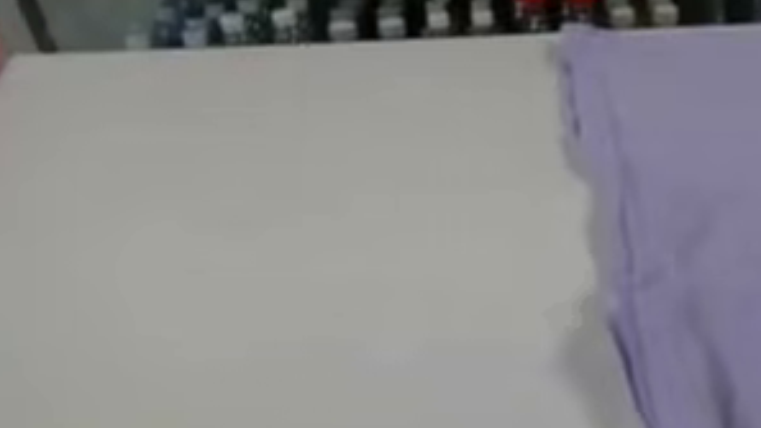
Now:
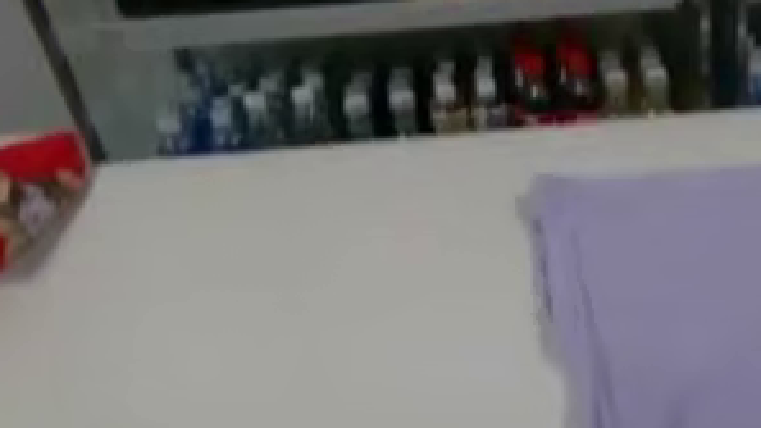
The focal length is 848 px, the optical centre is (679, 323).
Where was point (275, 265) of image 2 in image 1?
[203, 169]
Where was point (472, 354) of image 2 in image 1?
[431, 279]
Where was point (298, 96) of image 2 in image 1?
[279, 18]
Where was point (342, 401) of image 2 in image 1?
[261, 329]
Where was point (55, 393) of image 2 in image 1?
out of view
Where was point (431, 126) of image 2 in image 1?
hidden
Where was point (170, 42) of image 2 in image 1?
out of view
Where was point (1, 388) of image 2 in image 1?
out of view
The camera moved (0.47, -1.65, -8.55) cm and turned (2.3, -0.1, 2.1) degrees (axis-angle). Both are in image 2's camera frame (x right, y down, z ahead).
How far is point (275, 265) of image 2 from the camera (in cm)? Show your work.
In image 1: (203, 169)
Lens distortion: small
With the camera's turn undone = (203, 169) rotated by (-2.3, 0.1, -2.1) degrees = (203, 221)
Disparity in x = 203 - 275 = -72 px
Pixels from centre = 203 - 679 = -476 px
Depth = (focal length * move right - pixels from centre * move ahead) / disparity = (848 * 0.47 - (-476) * (-8.55)) / (-72) = (398.56 - 4069.8) / (-72) = -3671.24 / (-72) = 51.0 cm
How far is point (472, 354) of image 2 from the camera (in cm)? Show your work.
In image 1: (431, 279)
Lens distortion: small
With the camera's turn undone = (431, 279) rotated by (-2.3, 0.1, -2.1) degrees = (432, 322)
Disparity in x = 432 - 472 = -40 px
Pixels from centre = 432 - 679 = -247 px
Depth = (focal length * move right - pixels from centre * move ahead) / disparity = (848 * 0.47 - (-247) * (-8.55)) / (-40) = (398.56 - 2111.85) / (-40) = -1713.29 / (-40) = 42.8 cm
